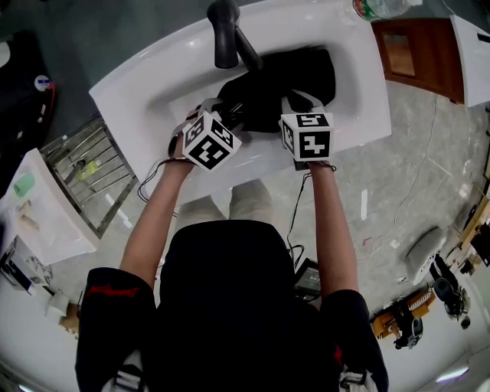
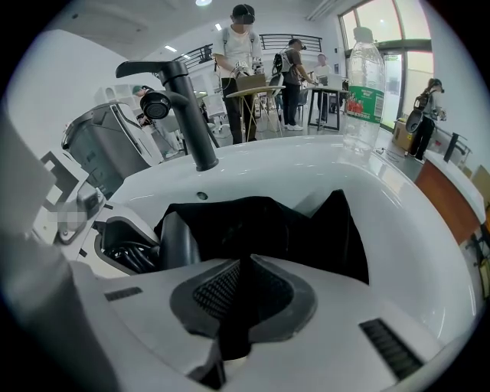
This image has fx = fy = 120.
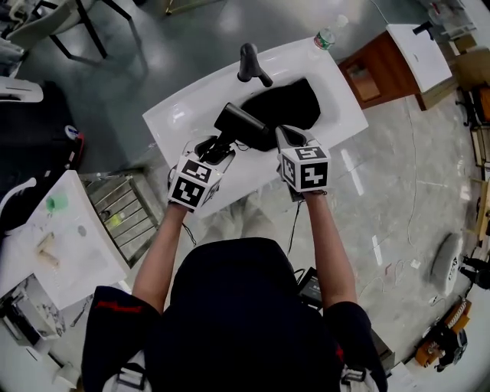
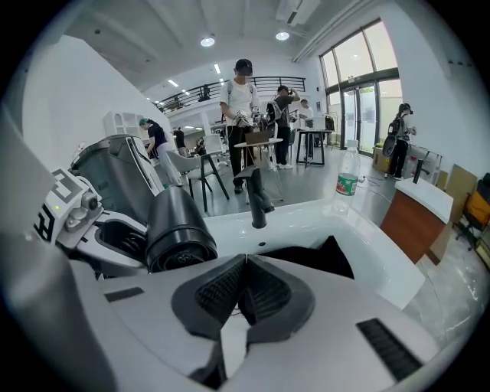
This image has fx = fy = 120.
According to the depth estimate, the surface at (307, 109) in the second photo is 80.8 inches from the camera.
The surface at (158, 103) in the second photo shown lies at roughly 2.6 inches from the camera.
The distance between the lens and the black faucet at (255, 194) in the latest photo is 10.7 inches.
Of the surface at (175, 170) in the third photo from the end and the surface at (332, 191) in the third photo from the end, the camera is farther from the surface at (175, 170) in the third photo from the end.
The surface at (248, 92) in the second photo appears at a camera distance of 25.1 inches.
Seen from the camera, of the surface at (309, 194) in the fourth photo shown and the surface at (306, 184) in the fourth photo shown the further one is the surface at (306, 184) in the fourth photo shown.
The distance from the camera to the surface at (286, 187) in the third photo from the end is 6.4 inches.
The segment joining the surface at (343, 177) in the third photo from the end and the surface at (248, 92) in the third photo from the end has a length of 34.1 inches.
